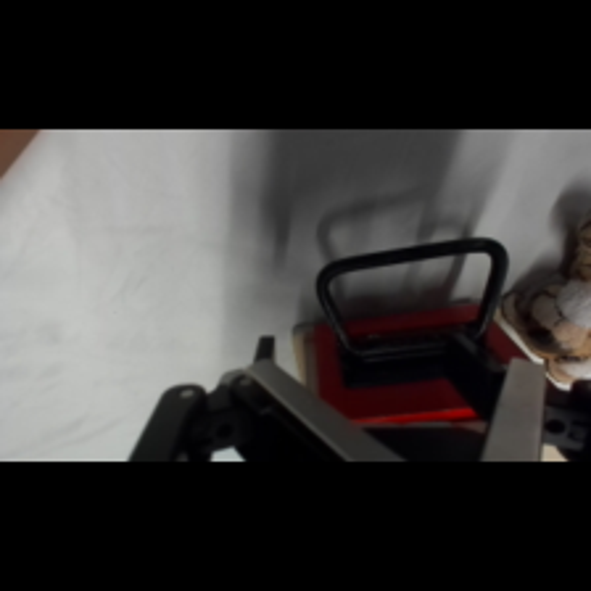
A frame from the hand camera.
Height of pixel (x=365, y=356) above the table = 56 mm
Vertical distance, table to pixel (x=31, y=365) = 0 mm
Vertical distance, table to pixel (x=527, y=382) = 136 mm
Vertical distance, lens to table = 208 mm
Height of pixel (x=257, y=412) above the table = 139 mm
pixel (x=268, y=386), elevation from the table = 134 mm
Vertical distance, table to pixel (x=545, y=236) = 0 mm
